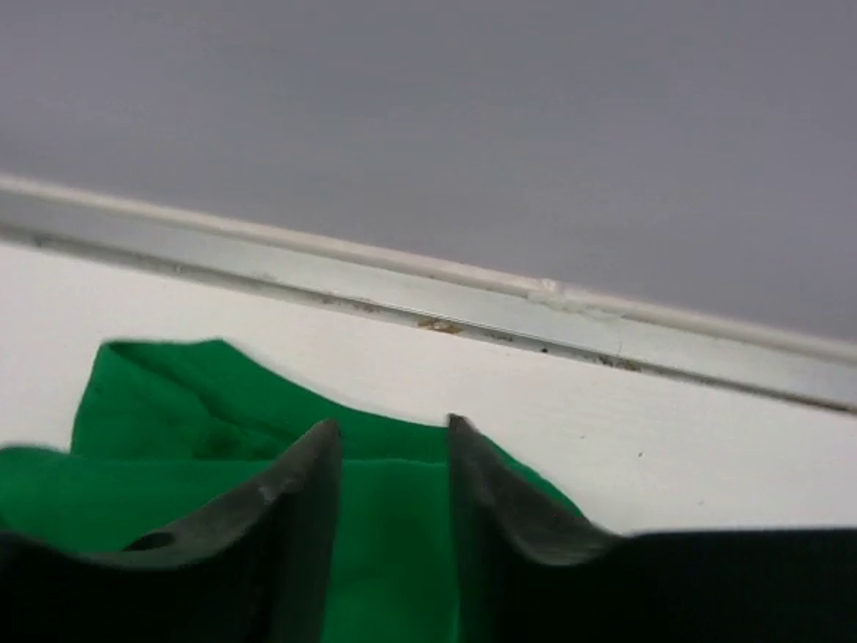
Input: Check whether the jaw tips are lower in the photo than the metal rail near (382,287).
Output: yes
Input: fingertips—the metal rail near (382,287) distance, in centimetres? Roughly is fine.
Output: approx 16 centimetres
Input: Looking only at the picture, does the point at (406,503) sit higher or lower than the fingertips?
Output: lower
